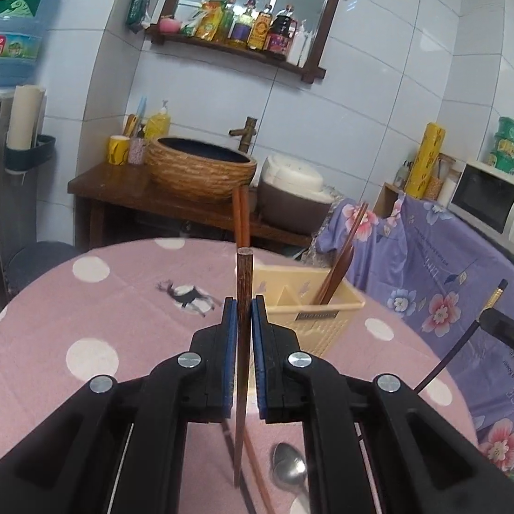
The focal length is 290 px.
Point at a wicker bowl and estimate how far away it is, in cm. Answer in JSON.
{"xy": [196, 170], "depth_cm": 80.8}
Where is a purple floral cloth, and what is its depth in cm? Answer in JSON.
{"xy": [418, 260], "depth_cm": 95.7}
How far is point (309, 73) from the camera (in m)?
1.03
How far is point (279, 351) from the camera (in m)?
0.08
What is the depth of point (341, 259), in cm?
33.5
